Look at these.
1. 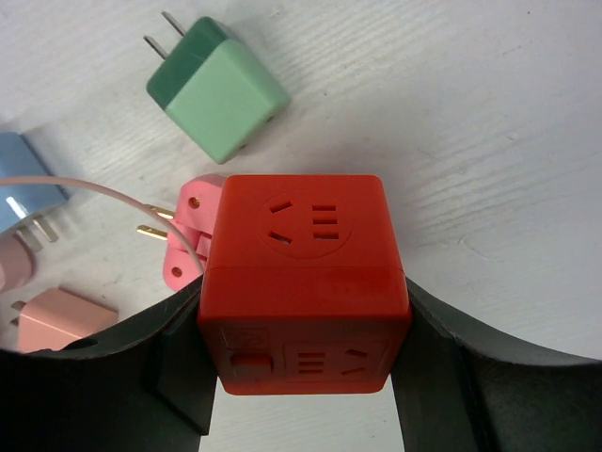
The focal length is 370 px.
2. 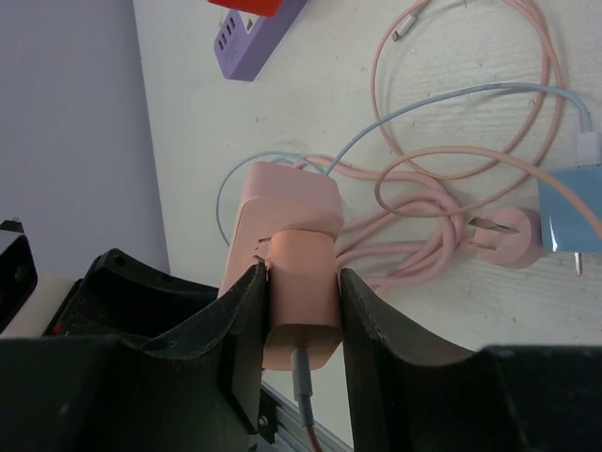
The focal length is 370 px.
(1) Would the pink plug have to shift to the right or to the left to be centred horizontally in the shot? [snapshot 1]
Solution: right
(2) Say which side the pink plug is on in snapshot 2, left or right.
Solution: right
